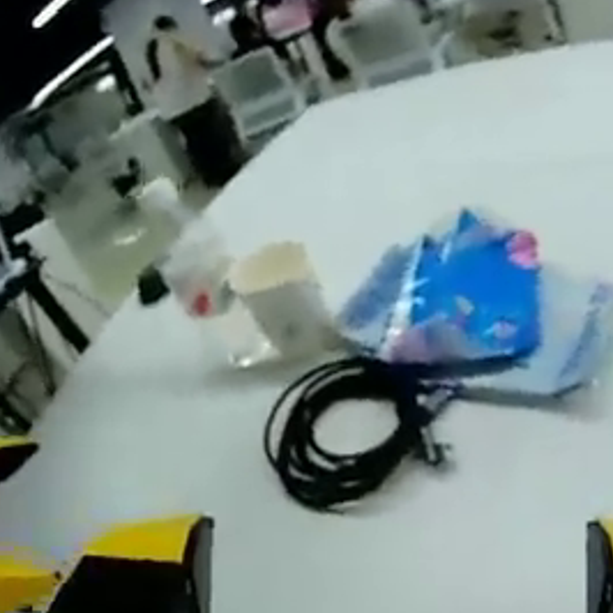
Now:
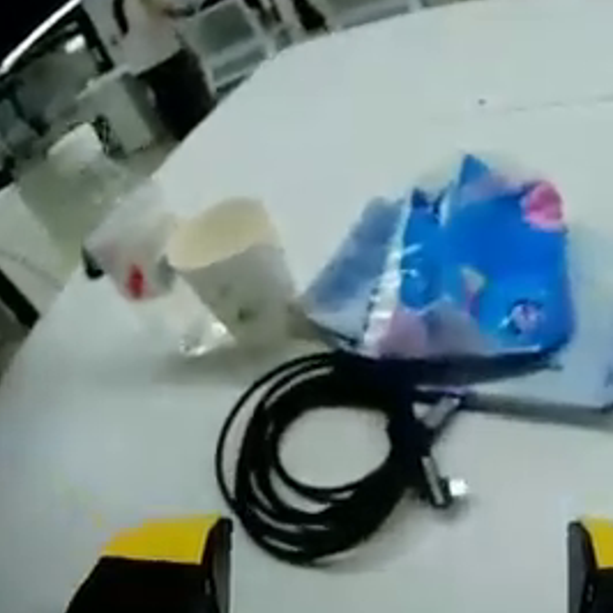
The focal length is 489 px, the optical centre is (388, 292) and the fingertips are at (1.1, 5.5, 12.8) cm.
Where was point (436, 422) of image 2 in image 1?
[434, 407]
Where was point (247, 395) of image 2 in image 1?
[290, 390]
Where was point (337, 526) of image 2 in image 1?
[354, 482]
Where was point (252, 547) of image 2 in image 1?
[287, 499]
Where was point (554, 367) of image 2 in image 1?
[522, 366]
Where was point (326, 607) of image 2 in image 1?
[342, 540]
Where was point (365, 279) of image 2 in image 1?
[384, 306]
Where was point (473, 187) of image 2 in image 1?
[469, 234]
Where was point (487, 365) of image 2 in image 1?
[472, 365]
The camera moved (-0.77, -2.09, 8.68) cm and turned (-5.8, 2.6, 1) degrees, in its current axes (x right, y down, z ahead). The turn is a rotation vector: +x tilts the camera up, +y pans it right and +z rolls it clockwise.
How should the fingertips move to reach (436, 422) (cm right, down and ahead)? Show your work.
In image 1: (434, 407)
Lens distortion: small
Without the rotation = (434, 407) rotated by (5.8, -2.6, -1) degrees = (413, 355)
Parallax in y = 355 - 422 = -67 px
Pixels from centre = 355 - 292 = 63 px
Depth = (focal length * move down - pixels from centre * move ahead) / parallax = (489 * (-2.09) - 63 * 8.68) / (-67) = (-1022.01 - 546.84) / (-67) = -1568.85 / (-67) = 23.4 cm
Right of the camera ~ 2.4 cm
Down from the camera ~ 6.4 cm
Offset = (right, down, depth) - fingertips = (2.4, 6.4, 23.4) - (1.1, 5.5, 12.8) = (1.3, 0.9, 10.6) cm
Between the fingers? no
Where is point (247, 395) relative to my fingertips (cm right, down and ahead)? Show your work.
In image 1: (290, 390)
Lens distortion: small
Without the rotation = (290, 390) rotated by (5.8, -2.6, -1) degrees = (270, 342)
Parallax in y = 342 - 395 = -53 px
Pixels from centre = 342 - 292 = 50 px
Depth = (focal length * move down - pixels from centre * move ahead) / parallax = (489 * (-2.09) - 50 * 8.68) / (-53) = (-1022.01 - 434) / (-53) = -1456.01 / (-53) = 27.5 cm
Right of the camera ~ -8.3 cm
Down from the camera ~ 6.0 cm
Offset = (right, down, depth) - fingertips = (-8.3, 6.0, 27.5) - (1.1, 5.5, 12.8) = (-9.4, 0.5, 14.7) cm
Between the fingers? no
